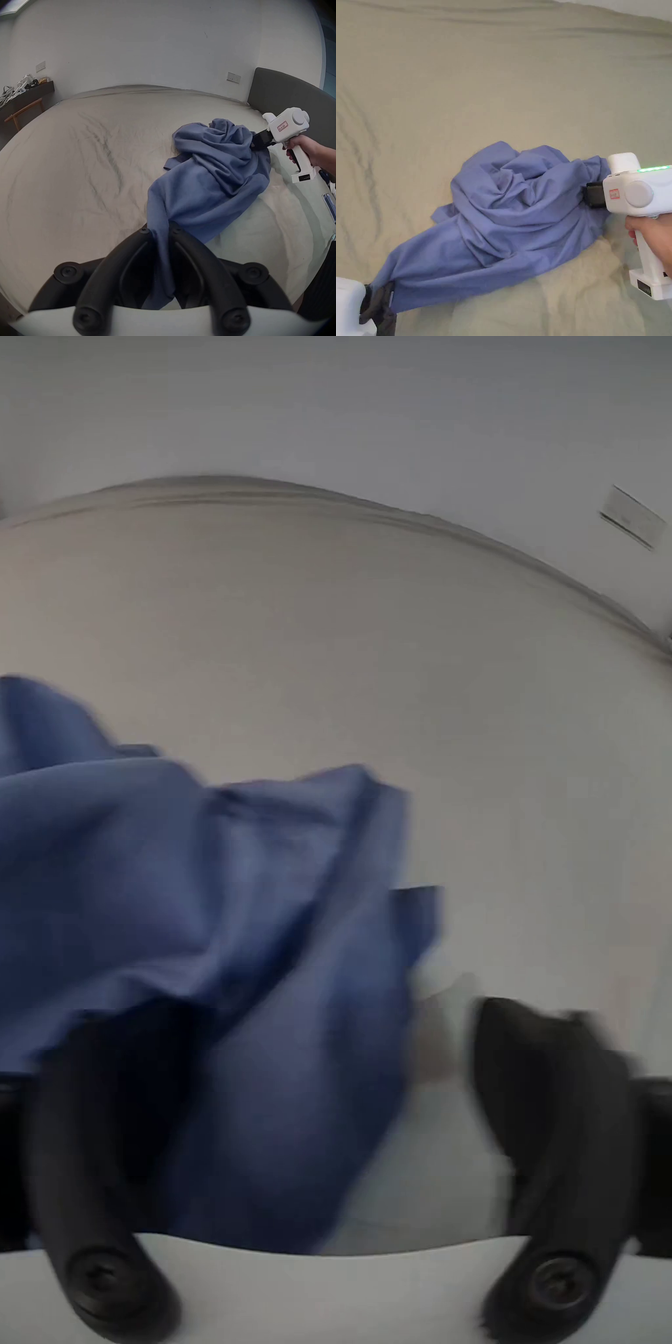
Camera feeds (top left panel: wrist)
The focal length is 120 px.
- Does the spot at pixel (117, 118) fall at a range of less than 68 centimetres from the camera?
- Yep.
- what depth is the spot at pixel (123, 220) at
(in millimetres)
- Maybe 173 millimetres.
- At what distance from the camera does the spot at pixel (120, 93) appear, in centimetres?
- That's 77.7 centimetres.
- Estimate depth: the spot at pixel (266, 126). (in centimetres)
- Around 63.9 centimetres.
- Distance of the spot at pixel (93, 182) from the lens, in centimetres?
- I'd estimate 21.4 centimetres.
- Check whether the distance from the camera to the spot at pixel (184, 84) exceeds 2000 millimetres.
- Nope.
